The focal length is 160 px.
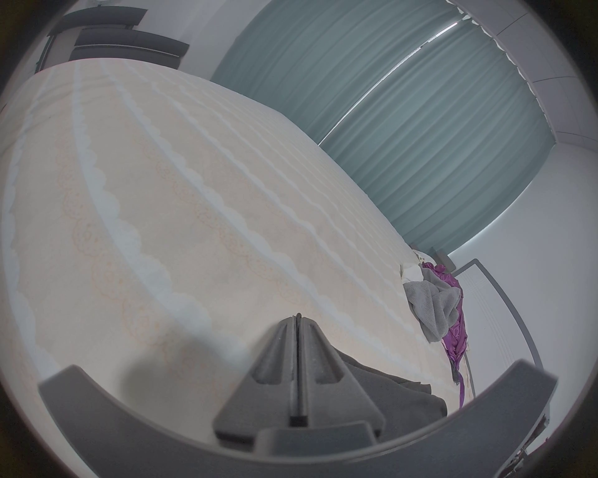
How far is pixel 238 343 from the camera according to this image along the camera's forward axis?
0.250 feet

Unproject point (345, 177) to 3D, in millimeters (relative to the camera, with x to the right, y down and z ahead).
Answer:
(264, -346, 851)

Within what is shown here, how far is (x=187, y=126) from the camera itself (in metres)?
0.161

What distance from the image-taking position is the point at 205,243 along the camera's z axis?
0.099 m

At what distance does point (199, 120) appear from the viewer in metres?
0.190

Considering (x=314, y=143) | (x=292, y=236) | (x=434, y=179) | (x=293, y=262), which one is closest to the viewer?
(x=293, y=262)

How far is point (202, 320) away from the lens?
0.072 metres

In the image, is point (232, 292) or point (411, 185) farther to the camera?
point (411, 185)

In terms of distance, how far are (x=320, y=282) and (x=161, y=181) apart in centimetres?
16.4

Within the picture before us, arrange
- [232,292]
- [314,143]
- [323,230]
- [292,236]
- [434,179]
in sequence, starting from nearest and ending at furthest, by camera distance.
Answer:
[232,292], [292,236], [323,230], [314,143], [434,179]

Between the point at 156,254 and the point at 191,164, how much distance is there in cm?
10.1

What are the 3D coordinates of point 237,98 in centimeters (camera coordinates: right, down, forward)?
(-23.5, -54.8, 48.5)

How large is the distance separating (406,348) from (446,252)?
1.830 meters

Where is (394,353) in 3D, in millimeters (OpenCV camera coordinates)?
(122, 146, 161)

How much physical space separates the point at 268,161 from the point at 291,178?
4.9cm

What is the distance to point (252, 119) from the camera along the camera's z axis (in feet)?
1.192

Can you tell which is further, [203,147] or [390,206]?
[390,206]

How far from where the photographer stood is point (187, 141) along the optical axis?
145 mm

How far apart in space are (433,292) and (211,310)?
0.448 m

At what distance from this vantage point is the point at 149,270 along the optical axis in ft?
0.217

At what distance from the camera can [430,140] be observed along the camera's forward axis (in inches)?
38.57

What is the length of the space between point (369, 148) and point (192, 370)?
158.7 cm

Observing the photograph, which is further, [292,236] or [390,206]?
[390,206]
